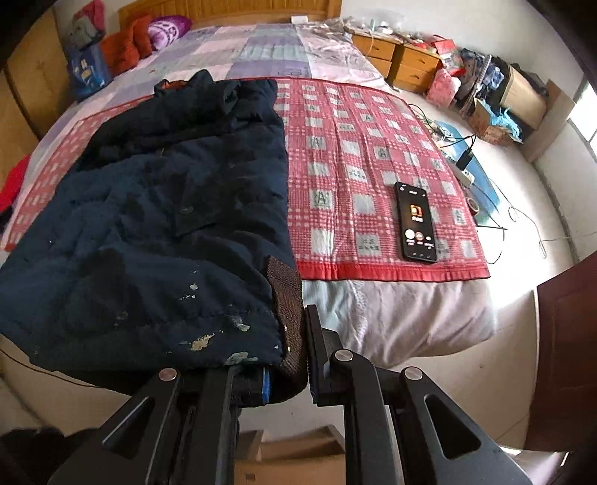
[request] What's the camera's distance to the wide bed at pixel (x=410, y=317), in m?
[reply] 0.325
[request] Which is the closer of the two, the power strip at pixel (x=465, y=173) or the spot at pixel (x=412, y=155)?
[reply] spot at pixel (x=412, y=155)
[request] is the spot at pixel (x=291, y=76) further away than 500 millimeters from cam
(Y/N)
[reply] Y
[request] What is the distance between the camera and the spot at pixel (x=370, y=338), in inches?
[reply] 12.3
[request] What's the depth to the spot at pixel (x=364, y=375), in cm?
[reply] 6.3
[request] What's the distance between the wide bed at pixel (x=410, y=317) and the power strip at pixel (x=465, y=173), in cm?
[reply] 66.2
